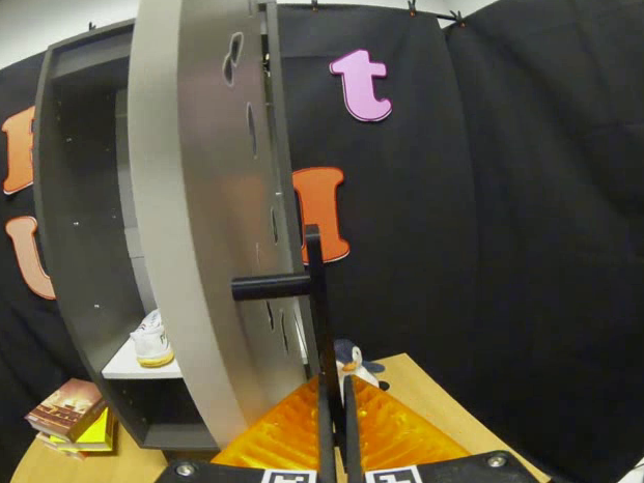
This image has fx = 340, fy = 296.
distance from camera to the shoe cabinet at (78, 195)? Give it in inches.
17.1 in

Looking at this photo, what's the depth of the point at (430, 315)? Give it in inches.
43.2 in

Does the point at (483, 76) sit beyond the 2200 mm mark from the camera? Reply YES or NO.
NO

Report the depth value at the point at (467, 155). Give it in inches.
41.4 in

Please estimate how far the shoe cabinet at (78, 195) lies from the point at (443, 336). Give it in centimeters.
116.4 cm

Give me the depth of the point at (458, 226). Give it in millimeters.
1074 mm

